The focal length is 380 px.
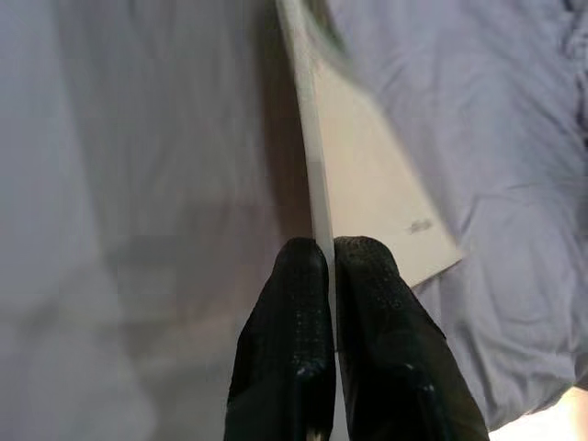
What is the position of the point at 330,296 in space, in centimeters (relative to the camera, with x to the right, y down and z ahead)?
(0.8, 1.6, 8.4)

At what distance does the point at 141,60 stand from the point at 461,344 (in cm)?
24.0

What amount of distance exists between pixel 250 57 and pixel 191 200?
0.344ft

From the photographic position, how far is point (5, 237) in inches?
5.21

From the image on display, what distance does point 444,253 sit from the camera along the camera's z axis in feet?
0.816

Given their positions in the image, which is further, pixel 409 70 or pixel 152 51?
pixel 409 70

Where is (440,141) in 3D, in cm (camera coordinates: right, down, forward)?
(11.7, -6.6, 29.9)

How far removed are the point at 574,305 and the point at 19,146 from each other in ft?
1.321

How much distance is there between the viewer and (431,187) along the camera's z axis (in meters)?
0.268

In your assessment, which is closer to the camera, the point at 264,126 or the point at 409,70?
the point at 264,126

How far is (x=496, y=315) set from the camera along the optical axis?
0.253m

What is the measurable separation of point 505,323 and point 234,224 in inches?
7.99

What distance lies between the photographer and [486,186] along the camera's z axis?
308 mm

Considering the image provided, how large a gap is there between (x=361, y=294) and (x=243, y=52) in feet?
0.643

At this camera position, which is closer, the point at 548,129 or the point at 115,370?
the point at 115,370

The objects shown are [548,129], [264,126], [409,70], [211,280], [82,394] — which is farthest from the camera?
[548,129]

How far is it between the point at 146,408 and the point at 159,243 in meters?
0.063

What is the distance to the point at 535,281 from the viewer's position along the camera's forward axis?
0.964ft

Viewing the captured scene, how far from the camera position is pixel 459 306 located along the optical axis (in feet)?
0.772

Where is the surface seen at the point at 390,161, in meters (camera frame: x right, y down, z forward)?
(0.066, -0.043, 0.259)

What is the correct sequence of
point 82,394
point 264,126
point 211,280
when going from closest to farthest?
point 82,394 < point 211,280 < point 264,126

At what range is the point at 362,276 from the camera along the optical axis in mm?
74

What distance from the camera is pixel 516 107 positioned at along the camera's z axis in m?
0.400
